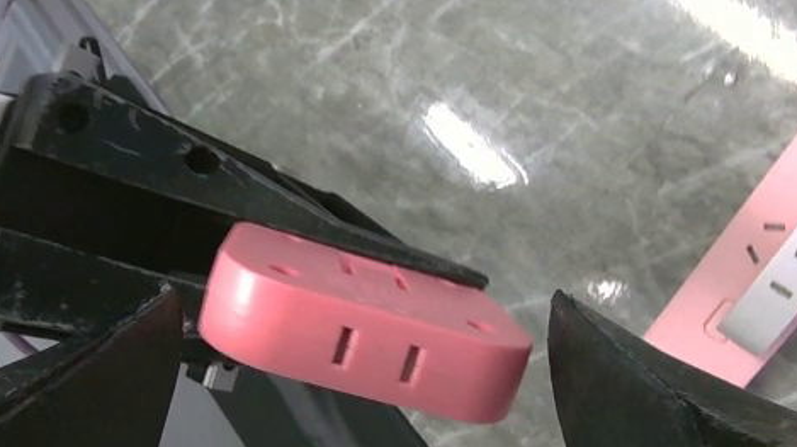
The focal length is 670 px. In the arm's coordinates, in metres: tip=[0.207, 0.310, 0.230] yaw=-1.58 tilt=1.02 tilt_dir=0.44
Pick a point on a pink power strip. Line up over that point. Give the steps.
Pink power strip: pixel (301, 310)
Spot straight below the gripper: (360, 309)
Error right in the picture ≈ 0.012 m (measured parallel to the ground, though from here the point appears left of the landing spot)
Error up in the picture ≈ 0.004 m
Picture right, in the arm's axes = (cos(yaw), sin(yaw)) = (cos(-1.58), sin(-1.58)) = (-0.009, -1.000)
Picture up, in the arm's axes = (-sin(yaw), cos(yaw)) = (1.000, -0.009)
Move = error right · picture right + error up · picture up = 0.012 · (-0.009, -1.000) + 0.004 · (1.000, -0.009) = (0.004, -0.012) m
Goal = tip + move = (0.207, 0.310) + (0.004, -0.012) = (0.211, 0.298) m
Length of the move = √(0.004² + (-0.012)²) = 0.013 m
Lined up to begin with (within 0.02 m)? 0.013 < 0.02, so yes
